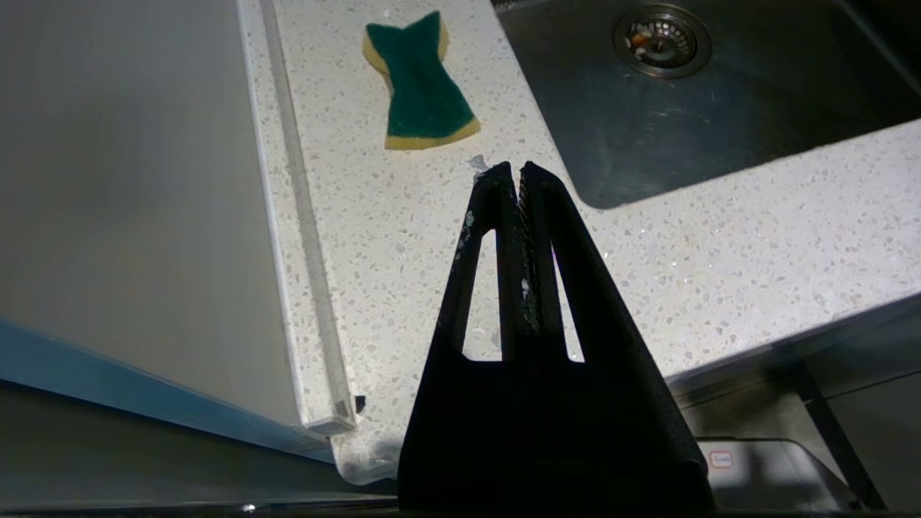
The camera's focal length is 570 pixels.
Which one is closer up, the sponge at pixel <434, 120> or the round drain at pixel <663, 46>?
The sponge
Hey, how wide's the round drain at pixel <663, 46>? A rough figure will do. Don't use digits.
Eleven centimetres
